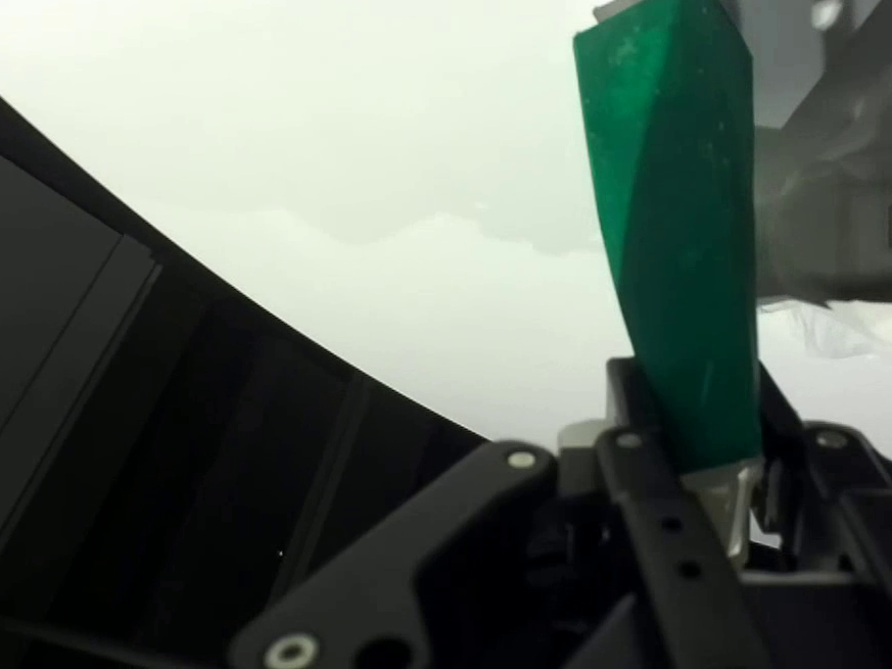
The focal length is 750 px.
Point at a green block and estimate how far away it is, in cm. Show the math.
Position in the image: (675, 208)
Edges: (603, 238), (752, 216)
Size in the image = sqrt((752 - 603)^2 + (238 - 216)^2) = 151 px
Real size ≈ 2.9 cm
Depth = focal length * real size / size in the image = 750 * 2.9 / 151 = 14.4 cm
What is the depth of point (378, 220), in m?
0.300
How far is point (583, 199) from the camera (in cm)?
25.9
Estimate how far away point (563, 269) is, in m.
0.301
